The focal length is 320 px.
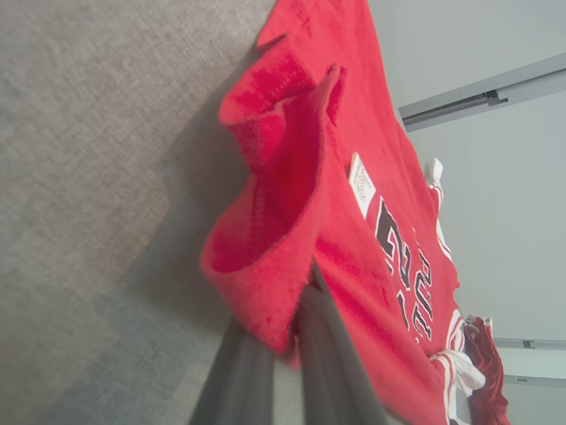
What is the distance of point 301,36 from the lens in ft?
0.449

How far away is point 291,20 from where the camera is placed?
134 mm

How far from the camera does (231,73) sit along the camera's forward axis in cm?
11.3

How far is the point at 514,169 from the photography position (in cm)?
67.4
